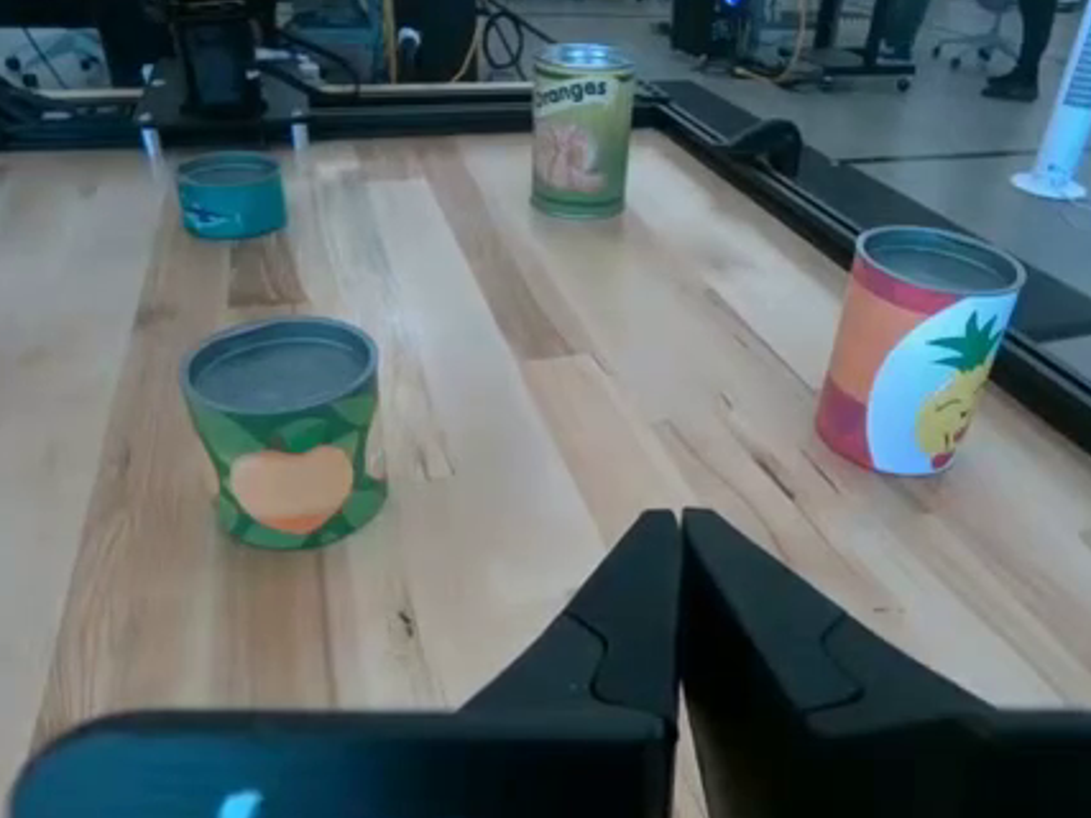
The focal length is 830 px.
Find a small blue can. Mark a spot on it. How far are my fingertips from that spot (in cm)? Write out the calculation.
Where the fingertips would meet: at (670, 551), depth: about 10.9 cm
Small blue can: at (233, 200), depth: about 49.6 cm
Ahead = object depth - fingertip depth = 49.6 - 10.9 = 38.7 cm
Right of the fingertips: about -22.6 cm
Down from the fingertips: about -14.6 cm
Total distance = sqrt(ahead^2 + right^2 + down^2) = sqrt(38.7^2 + (-22.6)^2 + (-14.6)^2) = 47.1 cm
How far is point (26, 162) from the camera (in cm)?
59.9
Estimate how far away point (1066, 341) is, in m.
2.50
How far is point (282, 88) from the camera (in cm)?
69.8
